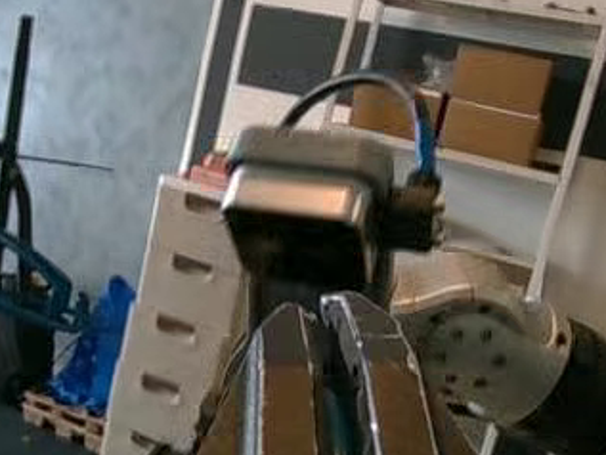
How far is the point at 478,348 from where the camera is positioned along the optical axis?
0.319 m

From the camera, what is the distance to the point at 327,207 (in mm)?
213

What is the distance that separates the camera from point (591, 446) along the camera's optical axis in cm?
34.9

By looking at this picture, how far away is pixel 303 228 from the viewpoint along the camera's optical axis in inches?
8.59

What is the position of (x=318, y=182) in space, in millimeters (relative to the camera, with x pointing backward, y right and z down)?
(-219, 4, -13)

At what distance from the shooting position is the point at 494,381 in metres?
0.329

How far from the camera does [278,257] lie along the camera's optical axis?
235 mm

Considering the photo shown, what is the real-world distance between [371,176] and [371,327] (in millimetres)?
136

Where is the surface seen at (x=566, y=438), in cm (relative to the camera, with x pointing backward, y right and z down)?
(-34.9, 11.6, 9.3)

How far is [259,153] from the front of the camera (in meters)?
0.227

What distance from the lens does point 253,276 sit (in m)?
0.255

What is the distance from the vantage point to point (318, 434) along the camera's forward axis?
7.6 centimetres

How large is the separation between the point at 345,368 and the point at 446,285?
0.224 metres

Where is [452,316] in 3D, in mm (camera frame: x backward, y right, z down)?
(-307, 58, 35)
